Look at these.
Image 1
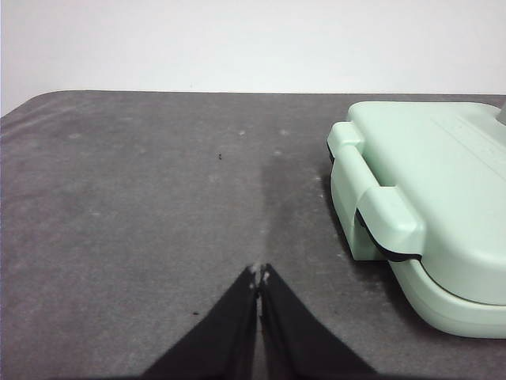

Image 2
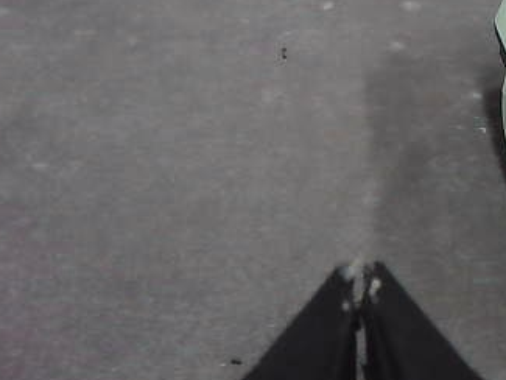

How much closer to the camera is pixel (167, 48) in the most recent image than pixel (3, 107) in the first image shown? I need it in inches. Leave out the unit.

9

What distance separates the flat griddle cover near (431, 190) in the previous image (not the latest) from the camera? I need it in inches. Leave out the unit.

9

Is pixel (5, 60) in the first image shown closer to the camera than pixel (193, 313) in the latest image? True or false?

false

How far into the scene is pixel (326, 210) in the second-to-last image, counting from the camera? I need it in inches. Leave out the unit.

14

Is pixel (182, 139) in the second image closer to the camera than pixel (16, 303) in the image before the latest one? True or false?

false

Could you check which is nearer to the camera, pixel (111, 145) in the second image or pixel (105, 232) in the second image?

pixel (105, 232) in the second image

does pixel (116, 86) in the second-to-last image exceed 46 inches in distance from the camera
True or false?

false

